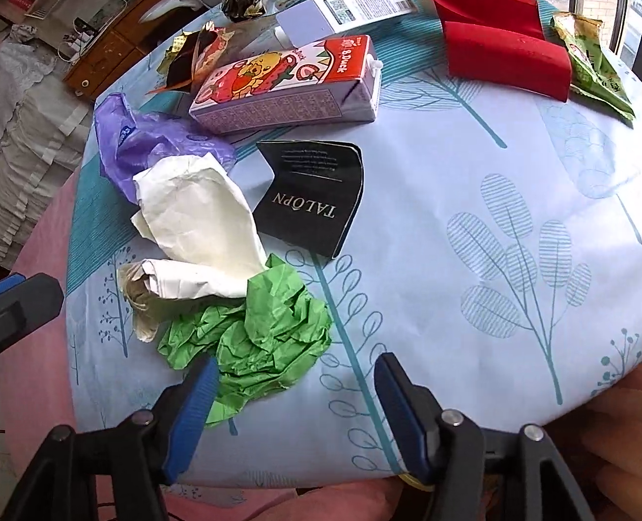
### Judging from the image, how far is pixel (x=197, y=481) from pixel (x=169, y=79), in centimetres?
33.1 cm

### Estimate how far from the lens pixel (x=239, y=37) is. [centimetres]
18.2 cm

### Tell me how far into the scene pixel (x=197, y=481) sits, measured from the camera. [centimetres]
15.2 cm

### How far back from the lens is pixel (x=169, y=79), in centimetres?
21.3 cm

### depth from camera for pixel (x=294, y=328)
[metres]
0.125 m

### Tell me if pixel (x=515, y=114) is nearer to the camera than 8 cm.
No

